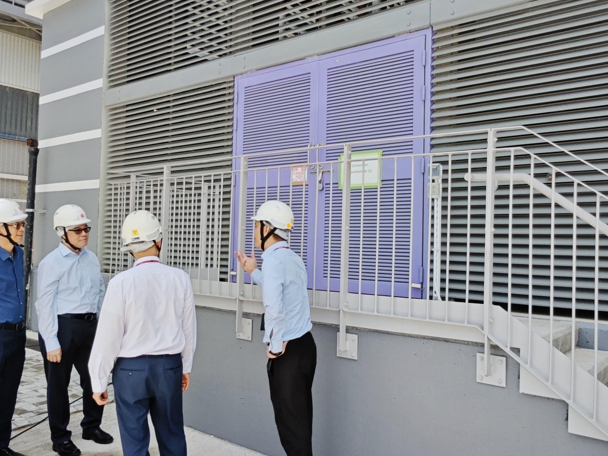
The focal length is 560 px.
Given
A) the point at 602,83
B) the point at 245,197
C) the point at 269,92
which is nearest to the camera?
the point at 602,83

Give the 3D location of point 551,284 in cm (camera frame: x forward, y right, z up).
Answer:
(335, 148, -34)

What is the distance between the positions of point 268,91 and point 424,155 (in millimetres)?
3229

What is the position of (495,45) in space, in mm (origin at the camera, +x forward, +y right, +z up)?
(4897, 1674, 1605)

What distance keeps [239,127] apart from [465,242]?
3.30 meters

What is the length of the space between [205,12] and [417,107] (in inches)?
143

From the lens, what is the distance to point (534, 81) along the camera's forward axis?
454 cm

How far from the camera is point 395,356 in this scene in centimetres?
400

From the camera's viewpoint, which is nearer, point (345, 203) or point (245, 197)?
point (345, 203)

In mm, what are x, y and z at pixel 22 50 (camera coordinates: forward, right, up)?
(24994, -12677, 8010)

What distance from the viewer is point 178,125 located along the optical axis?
301 inches

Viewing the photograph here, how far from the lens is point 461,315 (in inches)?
144

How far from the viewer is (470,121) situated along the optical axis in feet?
16.1

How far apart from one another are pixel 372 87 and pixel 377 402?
3103 mm

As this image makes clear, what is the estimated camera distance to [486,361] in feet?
11.5

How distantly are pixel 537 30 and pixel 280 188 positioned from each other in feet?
8.64

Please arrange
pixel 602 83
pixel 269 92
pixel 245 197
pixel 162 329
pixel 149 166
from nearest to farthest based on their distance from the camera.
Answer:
pixel 162 329, pixel 602 83, pixel 245 197, pixel 269 92, pixel 149 166

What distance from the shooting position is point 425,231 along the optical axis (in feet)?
16.4

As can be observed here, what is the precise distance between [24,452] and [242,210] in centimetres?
285

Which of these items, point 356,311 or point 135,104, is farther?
point 135,104

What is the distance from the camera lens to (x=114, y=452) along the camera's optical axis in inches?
193

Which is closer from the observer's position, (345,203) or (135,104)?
(345,203)

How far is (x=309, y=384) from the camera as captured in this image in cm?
388
